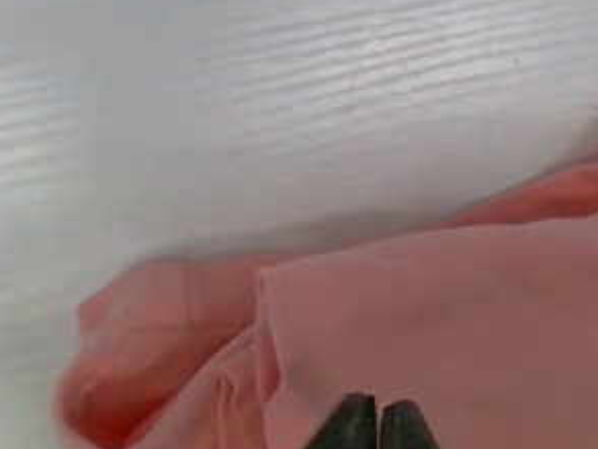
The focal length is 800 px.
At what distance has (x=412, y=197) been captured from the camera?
23.7 cm

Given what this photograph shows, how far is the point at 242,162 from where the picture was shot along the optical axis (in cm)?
22.5

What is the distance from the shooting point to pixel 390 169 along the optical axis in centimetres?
23.4

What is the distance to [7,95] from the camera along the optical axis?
21.0 cm

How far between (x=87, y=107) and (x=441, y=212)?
10.2 cm

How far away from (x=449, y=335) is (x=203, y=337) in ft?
0.214

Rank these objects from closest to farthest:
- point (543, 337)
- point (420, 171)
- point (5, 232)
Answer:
point (543, 337) → point (5, 232) → point (420, 171)

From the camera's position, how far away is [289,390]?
17.6 centimetres

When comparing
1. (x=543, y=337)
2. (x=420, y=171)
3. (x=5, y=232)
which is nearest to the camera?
(x=543, y=337)

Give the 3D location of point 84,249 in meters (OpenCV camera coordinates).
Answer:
(-0.055, 0.007, 0.220)

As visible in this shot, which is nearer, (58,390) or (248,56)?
(58,390)

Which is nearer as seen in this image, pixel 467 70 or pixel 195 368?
pixel 195 368

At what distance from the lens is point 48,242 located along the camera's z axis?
0.714 ft

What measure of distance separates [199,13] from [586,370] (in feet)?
0.441

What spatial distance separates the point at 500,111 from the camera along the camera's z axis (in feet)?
0.784

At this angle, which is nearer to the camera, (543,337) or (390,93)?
(543,337)

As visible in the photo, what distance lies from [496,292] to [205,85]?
3.69 inches

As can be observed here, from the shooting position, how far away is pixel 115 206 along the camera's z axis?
0.220 m

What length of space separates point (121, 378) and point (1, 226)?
0.049 meters

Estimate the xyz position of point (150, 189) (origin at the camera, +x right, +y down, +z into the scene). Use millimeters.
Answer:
(-38, -9, 221)

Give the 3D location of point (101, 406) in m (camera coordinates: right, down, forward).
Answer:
(-0.049, 0.046, 0.204)

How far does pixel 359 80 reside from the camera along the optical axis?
0.228 metres
